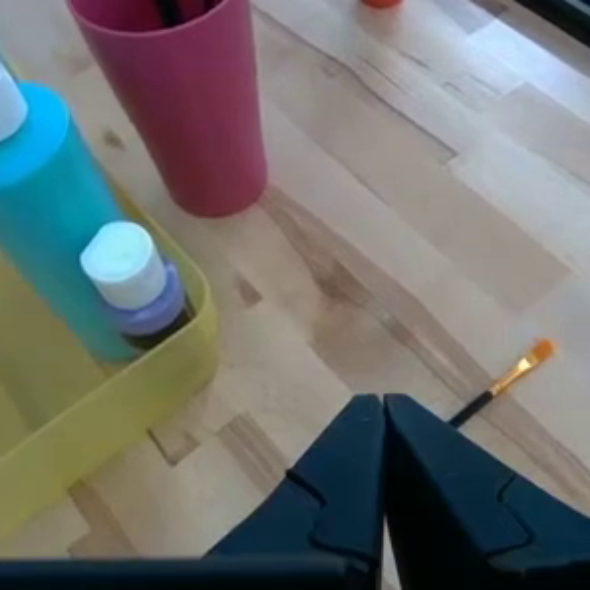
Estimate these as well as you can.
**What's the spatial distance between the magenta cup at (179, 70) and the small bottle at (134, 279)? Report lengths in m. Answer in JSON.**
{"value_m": 0.099}

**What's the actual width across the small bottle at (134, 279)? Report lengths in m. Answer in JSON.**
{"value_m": 0.027}

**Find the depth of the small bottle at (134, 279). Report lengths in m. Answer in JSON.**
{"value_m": 0.229}

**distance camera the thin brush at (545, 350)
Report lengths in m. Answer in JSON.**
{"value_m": 0.316}

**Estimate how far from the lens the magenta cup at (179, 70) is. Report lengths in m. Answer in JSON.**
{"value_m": 0.271}

